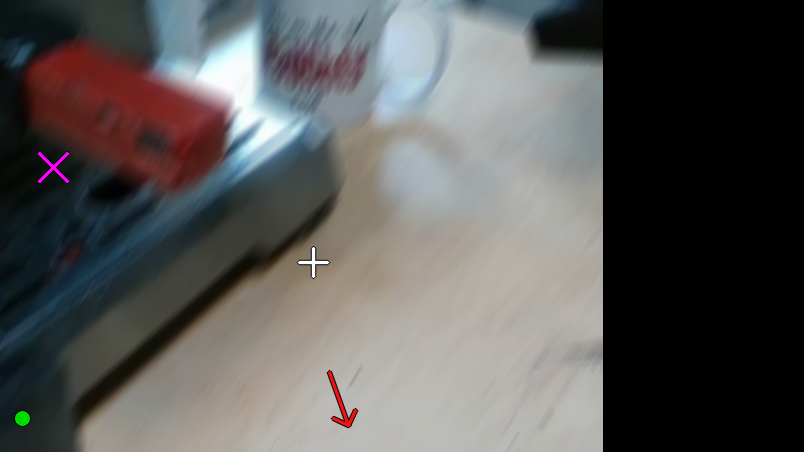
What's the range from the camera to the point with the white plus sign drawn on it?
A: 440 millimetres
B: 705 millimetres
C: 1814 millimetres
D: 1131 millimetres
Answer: A: 440 millimetres
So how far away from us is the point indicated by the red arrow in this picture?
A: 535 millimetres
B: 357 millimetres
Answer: B: 357 millimetres
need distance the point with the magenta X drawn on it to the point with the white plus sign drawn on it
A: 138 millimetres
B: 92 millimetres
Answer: A: 138 millimetres
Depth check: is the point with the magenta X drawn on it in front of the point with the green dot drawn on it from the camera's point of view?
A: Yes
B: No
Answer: B: No
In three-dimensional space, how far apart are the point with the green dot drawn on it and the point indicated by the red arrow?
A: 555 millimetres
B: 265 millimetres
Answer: B: 265 millimetres
